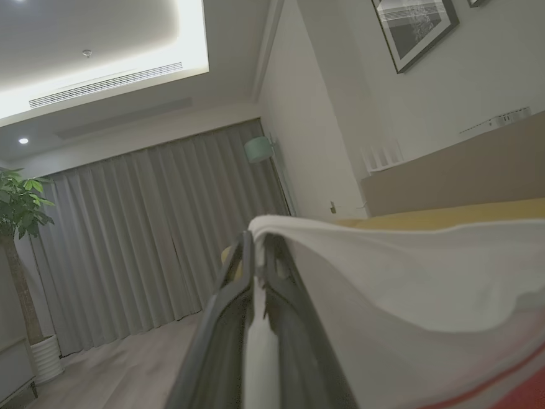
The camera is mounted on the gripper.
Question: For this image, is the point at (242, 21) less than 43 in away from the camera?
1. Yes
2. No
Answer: 2.

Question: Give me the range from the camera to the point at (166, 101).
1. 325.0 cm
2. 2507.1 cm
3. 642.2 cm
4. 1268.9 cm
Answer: 1.

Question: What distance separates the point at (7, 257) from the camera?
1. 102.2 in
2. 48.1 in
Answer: 1.

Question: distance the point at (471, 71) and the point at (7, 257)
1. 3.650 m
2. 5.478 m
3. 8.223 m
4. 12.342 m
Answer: 1.

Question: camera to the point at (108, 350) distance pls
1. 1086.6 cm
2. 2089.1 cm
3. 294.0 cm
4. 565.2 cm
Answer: 3.

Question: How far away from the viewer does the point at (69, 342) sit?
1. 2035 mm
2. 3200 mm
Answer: 2.

